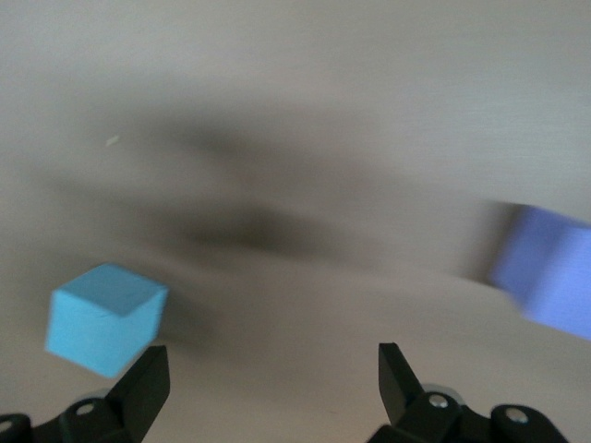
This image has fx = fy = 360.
* **gripper approach offset of the purple block located at column 550, row 279:** 4 cm.
* **gripper approach offset of the blue block located at column 103, row 317:** 10 cm.
* **the purple block located at column 550, row 279 in-plane fingertip correction:** 15 cm to the right; 2 cm up.
* **the blue block located at column 103, row 317 sideways correction:** 14 cm to the left.
